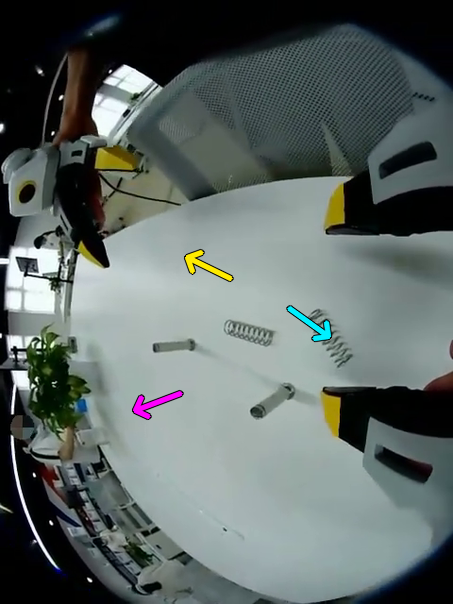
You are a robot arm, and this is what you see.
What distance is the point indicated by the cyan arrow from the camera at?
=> 15.6 cm
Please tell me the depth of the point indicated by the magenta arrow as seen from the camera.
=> 38.0 cm
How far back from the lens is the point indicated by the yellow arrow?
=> 27.8 cm
